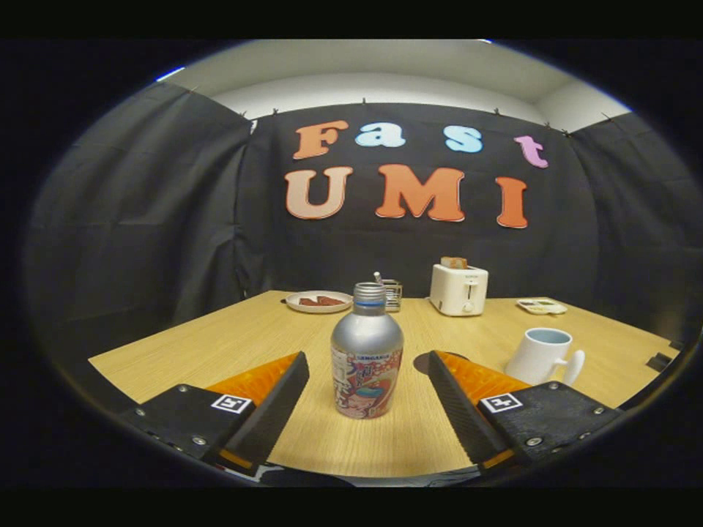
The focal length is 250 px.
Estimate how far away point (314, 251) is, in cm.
92.4
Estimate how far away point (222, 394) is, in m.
0.076
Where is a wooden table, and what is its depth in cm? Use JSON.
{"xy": [239, 344], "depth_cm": 35.7}
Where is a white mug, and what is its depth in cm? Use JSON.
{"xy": [542, 355], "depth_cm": 21.0}
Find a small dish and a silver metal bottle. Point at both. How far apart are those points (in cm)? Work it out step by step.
Small dish: at (542, 306), depth ~ 56.2 cm
Silver metal bottle: at (367, 353), depth ~ 16.4 cm
Offset in the image plane ~ 52.1 cm
Depth offset = 56.2 - 16.4 = 39.8 cm
Total distance = sqrt(offset in the image plane**2 + depth offset**2) = sqrt(52.1**2 + 39.8**2) = 65.6 cm
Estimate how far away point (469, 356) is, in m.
0.324
